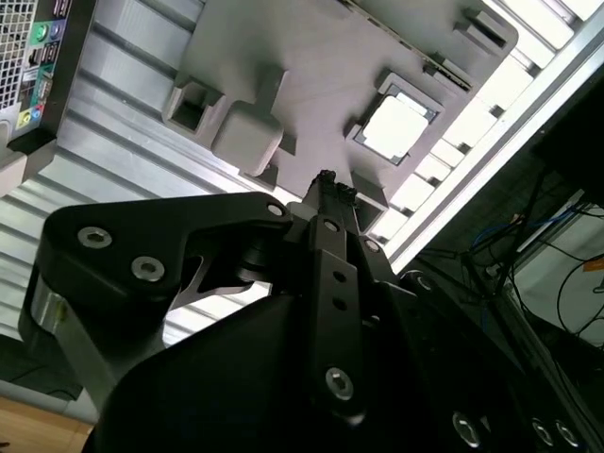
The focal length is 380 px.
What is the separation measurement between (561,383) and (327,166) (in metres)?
1.09

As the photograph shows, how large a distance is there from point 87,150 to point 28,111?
0.203 ft

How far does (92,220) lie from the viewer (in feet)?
0.26

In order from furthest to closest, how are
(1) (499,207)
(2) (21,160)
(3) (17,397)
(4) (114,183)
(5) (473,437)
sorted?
1. (1) (499,207)
2. (3) (17,397)
3. (4) (114,183)
4. (2) (21,160)
5. (5) (473,437)

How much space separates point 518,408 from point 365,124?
0.26 metres

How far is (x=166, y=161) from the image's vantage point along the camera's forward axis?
35.0 centimetres

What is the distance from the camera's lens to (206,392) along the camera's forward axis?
5.9 cm

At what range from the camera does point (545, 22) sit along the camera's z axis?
0.28m

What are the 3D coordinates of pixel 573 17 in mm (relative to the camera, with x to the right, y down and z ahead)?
(208, -158, 283)

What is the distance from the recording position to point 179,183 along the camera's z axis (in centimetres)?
36.2

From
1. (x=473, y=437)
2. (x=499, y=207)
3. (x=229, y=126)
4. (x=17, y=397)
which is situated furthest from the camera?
(x=499, y=207)

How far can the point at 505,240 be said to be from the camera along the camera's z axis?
131.0cm

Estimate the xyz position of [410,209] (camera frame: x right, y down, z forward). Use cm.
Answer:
(11.0, -1.5, 37.6)

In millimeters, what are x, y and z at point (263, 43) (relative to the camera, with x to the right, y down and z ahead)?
(-28, -141, 290)

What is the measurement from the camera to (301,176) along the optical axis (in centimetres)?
34.9

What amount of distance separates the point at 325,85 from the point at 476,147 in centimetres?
15.0

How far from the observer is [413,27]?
28.2 centimetres

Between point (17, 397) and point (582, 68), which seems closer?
point (582, 68)

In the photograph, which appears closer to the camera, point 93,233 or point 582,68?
point 93,233

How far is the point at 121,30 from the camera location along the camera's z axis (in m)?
0.29

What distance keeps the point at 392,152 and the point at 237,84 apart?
0.14 meters

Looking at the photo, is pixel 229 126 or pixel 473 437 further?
pixel 229 126
